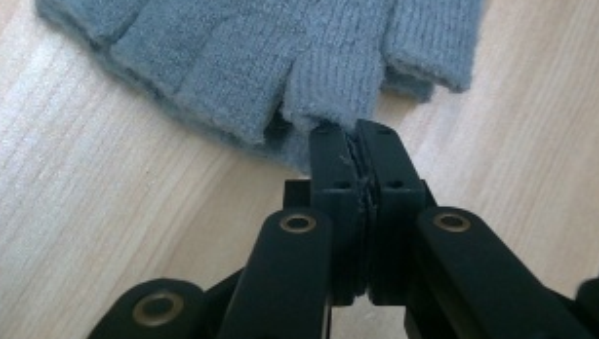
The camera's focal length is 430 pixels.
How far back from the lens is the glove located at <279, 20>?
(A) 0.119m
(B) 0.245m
A
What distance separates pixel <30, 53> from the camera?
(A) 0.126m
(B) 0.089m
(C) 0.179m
A
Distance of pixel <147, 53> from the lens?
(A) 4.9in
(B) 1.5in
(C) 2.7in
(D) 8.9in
A
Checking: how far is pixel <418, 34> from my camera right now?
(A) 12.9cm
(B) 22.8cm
A
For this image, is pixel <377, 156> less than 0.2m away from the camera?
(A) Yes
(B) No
A
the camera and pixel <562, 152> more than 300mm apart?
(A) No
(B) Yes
A
